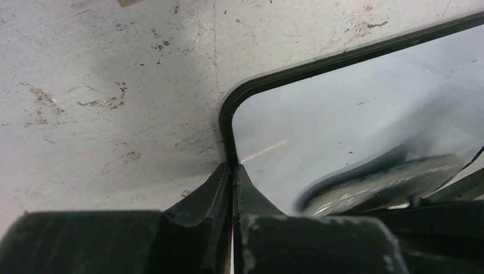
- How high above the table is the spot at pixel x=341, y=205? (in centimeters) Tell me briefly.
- Relative to the table, the height of the spot at pixel x=341, y=205 is 1.6cm.
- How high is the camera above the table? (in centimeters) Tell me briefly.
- The lens's height over the table is 10.0cm.
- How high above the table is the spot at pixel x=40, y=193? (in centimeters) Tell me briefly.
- Measured up from the table, the spot at pixel x=40, y=193 is at 0.0cm.
